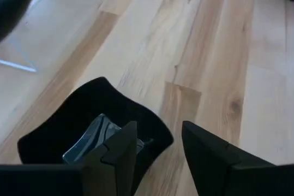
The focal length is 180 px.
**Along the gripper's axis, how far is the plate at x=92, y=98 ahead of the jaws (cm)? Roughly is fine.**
7 cm

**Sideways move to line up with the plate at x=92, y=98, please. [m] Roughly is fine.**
left 0.06 m

